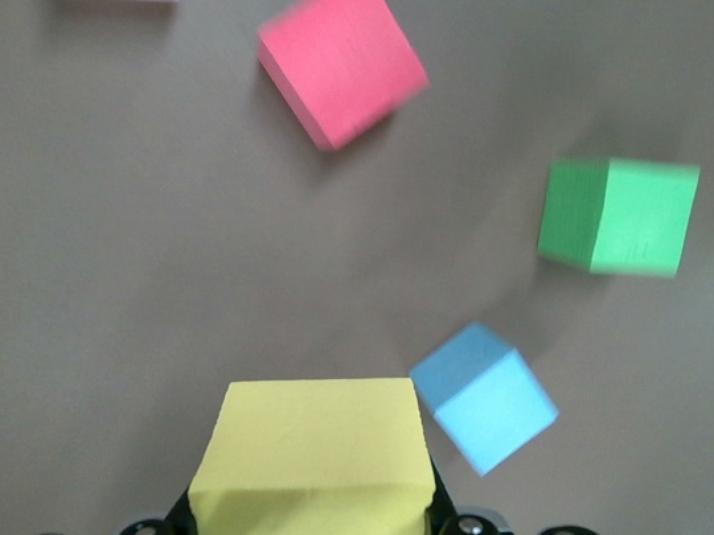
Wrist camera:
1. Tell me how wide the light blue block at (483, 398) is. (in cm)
Around 6.4 cm
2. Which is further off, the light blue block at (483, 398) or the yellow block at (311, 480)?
The light blue block
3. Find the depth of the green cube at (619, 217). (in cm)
Around 29.3 cm
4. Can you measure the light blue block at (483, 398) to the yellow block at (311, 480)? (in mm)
Around 207 mm
